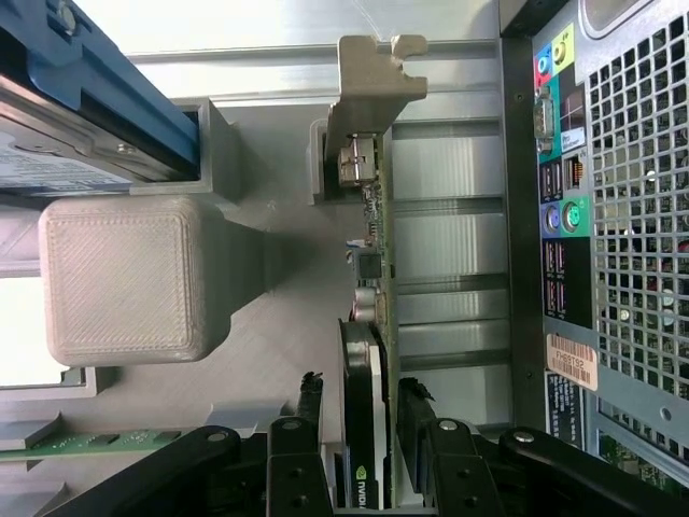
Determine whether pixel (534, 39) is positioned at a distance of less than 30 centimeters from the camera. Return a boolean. True
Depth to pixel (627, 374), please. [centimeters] 15
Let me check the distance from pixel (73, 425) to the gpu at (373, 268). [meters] 0.18
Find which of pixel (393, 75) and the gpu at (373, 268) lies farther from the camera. gpu at (373, 268)
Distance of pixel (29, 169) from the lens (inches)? 6
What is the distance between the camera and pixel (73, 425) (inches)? 8
